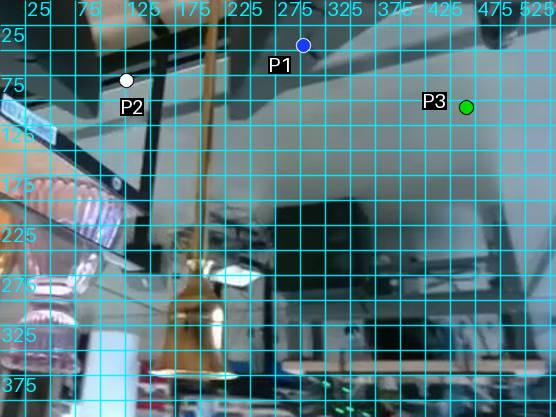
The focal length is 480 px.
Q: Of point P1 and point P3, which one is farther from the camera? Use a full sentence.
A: Between point P1 and point P3, the one that lies farther from the camera is point P3.
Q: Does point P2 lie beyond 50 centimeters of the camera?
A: no
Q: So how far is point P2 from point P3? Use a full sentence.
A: Measured in 3D, the distance from point P2 to point P3 is 162.3 centimeters.
